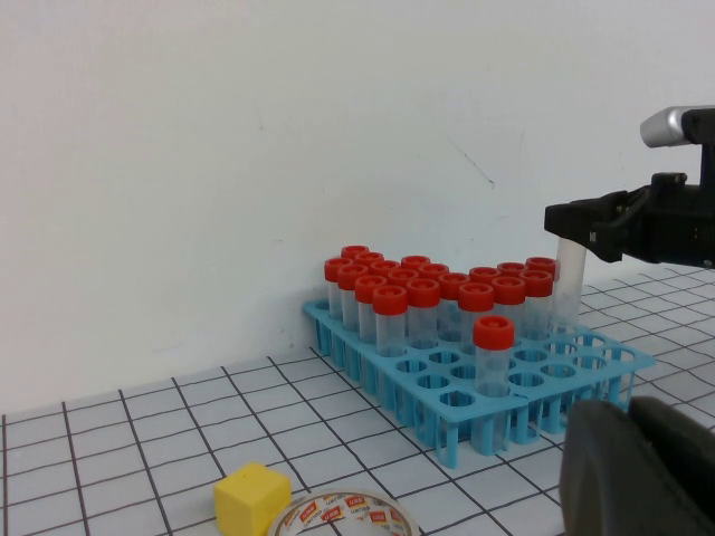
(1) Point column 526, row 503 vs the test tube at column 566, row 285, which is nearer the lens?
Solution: Point column 526, row 503 is the nearer one.
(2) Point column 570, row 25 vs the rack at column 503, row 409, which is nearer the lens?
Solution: The rack at column 503, row 409 is the nearer one.
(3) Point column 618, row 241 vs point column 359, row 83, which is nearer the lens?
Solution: Point column 618, row 241 is the nearer one.
